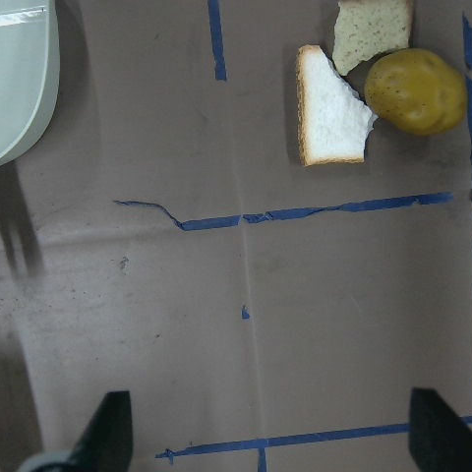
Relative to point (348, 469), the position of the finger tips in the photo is higher.
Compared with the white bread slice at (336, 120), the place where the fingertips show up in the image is lower.
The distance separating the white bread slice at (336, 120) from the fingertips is 324 mm.
